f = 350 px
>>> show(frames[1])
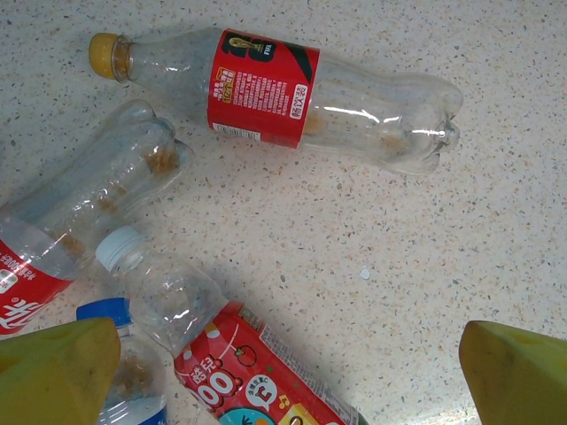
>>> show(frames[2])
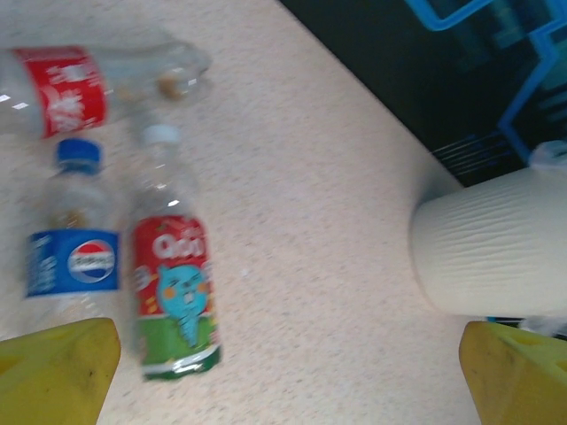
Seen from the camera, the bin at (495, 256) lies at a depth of 19.6 in.
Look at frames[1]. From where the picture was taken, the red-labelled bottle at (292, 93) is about 8.4 in away.
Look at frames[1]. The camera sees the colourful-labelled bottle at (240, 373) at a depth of 7.5 in.
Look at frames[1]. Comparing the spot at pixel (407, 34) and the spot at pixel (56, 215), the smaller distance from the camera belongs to the spot at pixel (56, 215).
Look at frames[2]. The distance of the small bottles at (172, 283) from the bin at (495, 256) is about 18.2 in.
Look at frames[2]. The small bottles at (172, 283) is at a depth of 10.1 in.
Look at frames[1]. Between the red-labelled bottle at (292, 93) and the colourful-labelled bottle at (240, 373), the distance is 6.6 in.
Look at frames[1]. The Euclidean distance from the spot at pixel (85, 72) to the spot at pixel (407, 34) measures 10.9 in.
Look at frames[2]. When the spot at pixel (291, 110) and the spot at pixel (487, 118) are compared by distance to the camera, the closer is the spot at pixel (291, 110).
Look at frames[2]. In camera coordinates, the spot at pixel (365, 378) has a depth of 17.9 in.
